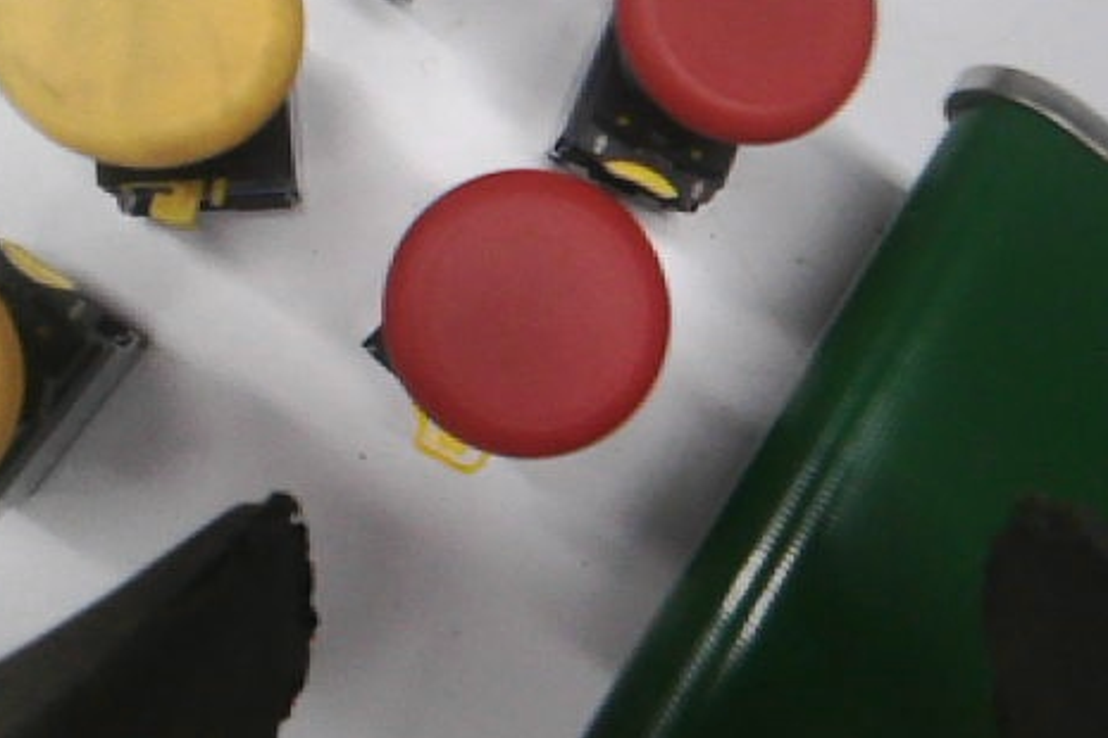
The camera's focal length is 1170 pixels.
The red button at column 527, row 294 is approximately 3.7 centimetres in width.
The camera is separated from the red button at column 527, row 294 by 15.2 centimetres.
